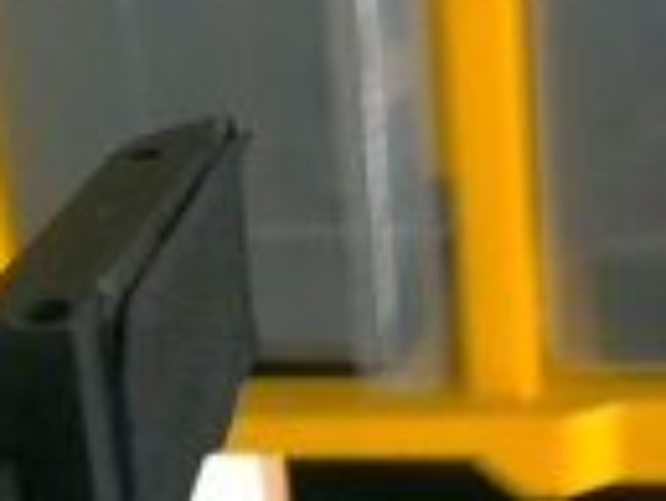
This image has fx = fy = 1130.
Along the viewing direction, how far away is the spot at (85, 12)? 19.3 centimetres.
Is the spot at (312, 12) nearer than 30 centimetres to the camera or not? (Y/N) Y.
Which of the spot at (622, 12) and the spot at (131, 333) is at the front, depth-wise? The spot at (131, 333).
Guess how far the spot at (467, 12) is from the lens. 17.3 centimetres.
